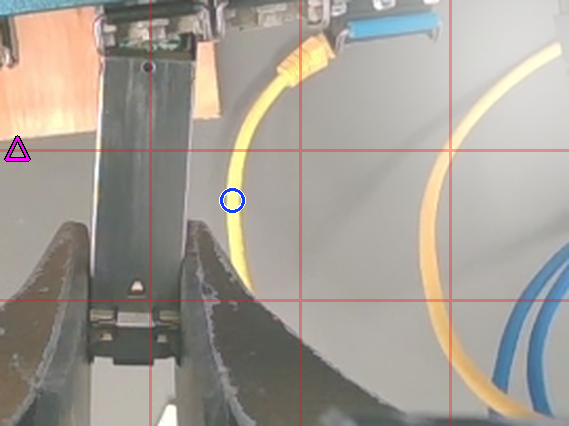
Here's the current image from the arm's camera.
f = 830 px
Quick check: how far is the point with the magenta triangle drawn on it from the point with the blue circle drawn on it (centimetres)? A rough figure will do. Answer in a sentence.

The distance of the point with the magenta triangle drawn on it from the point with the blue circle drawn on it is about 11 centimeters.

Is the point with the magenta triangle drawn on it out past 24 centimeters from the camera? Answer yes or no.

Yes.

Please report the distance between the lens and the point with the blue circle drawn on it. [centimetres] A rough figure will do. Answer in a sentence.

Relative to the camera, the point with the blue circle drawn on it sits at a depth of 35 centimeters.

